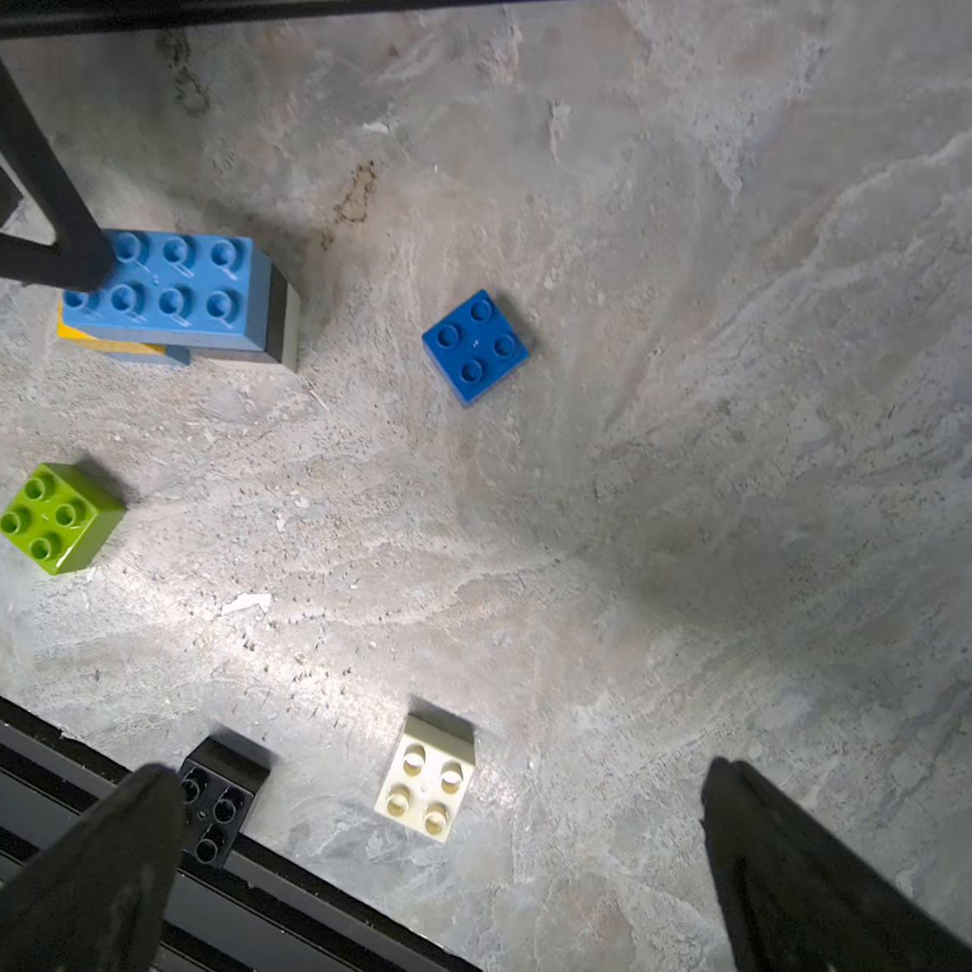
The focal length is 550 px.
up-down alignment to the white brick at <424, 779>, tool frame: down by 11 centimeters
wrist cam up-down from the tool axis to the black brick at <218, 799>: down by 12 centimeters
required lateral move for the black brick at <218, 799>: left
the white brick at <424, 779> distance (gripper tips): 14 centimeters
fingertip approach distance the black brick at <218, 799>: 8 centimeters
